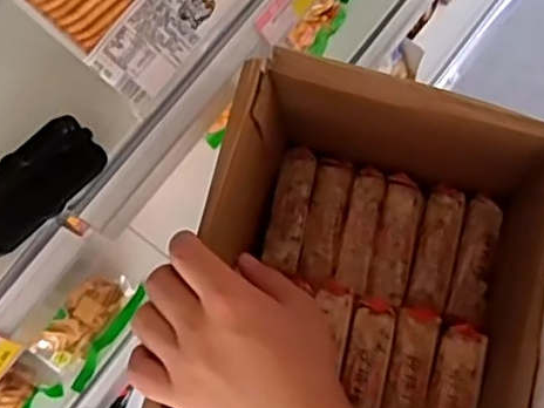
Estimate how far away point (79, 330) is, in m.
0.881
